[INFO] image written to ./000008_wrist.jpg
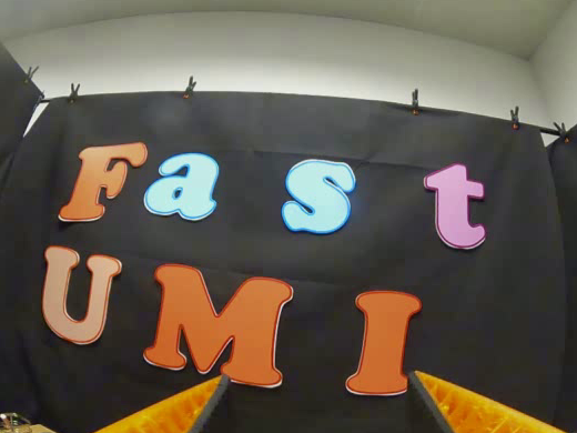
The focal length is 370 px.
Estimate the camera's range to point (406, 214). 76.6 centimeters
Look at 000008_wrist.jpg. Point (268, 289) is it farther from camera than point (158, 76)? no
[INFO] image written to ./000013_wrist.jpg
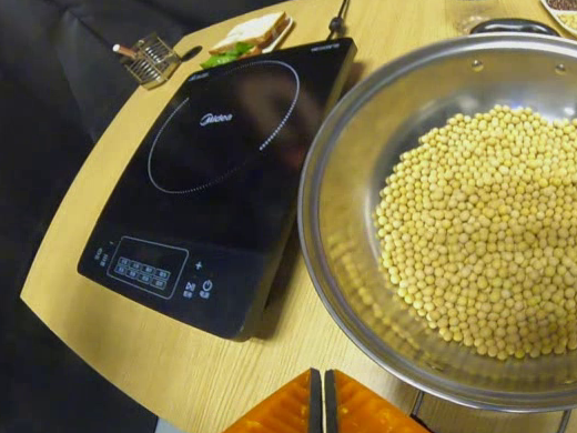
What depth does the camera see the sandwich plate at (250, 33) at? 44.6 centimeters
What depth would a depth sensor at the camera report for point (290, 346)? 23.9 centimeters
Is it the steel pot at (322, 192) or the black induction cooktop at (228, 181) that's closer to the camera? the steel pot
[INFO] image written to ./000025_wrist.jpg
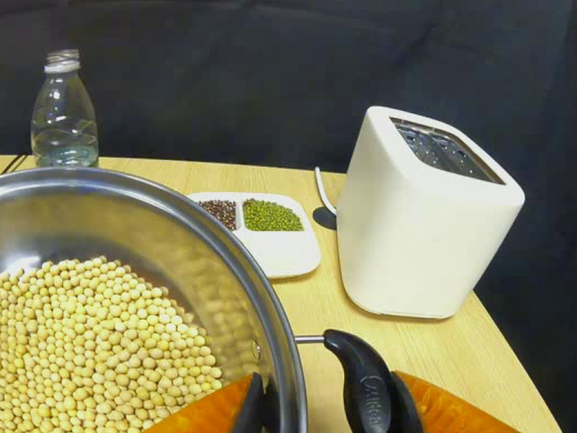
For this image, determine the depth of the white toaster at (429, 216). 24.3 centimeters
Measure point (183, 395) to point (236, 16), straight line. 56.4 centimeters
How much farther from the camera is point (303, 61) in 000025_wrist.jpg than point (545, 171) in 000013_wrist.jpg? 35.4 centimeters
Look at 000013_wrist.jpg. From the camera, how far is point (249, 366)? 24.6 centimeters
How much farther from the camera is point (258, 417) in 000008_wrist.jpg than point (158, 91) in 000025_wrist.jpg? 10.0 centimeters
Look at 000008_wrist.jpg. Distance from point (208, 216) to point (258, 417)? 53.1 centimeters
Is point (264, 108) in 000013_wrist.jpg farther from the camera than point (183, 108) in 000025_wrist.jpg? no
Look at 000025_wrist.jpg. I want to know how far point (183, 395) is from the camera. 15.3 centimeters
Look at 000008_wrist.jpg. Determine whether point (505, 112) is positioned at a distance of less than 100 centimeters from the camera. no
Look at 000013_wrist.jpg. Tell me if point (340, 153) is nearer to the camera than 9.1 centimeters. no
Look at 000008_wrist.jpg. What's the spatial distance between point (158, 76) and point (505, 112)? 233.8 centimeters
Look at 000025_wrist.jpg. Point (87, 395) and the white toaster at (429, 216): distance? 25.4 centimeters
